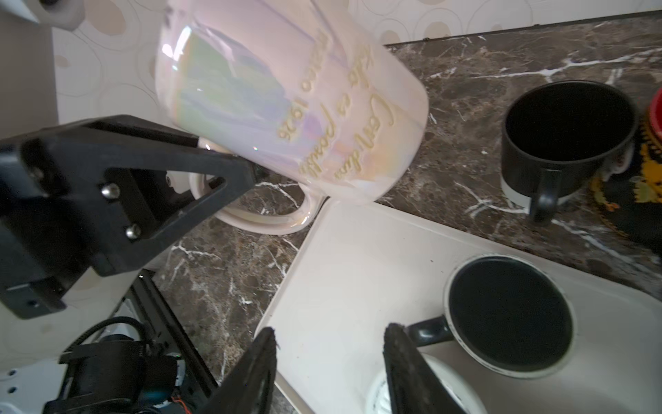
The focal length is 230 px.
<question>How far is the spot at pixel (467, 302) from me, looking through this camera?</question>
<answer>18.1 cm</answer>
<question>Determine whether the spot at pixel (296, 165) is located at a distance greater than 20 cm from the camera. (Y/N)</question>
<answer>N</answer>
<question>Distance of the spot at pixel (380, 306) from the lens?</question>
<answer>29.7 cm</answer>
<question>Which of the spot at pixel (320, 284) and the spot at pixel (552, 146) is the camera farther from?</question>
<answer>the spot at pixel (320, 284)</answer>
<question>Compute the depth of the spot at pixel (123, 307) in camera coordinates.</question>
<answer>54.9 cm</answer>
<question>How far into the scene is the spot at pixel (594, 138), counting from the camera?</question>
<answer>22.2 cm</answer>
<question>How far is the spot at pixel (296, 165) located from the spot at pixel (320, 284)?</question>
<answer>26.5 cm</answer>
